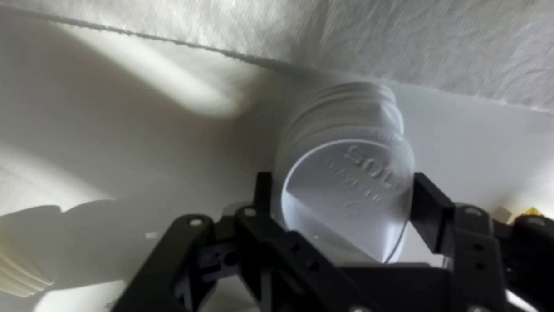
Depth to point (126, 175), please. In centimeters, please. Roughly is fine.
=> 18 centimeters
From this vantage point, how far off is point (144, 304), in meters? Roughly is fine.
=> 0.08 meters
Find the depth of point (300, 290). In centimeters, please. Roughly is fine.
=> 8 centimeters
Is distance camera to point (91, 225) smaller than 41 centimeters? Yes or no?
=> Yes
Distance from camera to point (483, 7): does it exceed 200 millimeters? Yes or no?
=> No
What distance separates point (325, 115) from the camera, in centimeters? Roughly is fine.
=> 14 centimeters
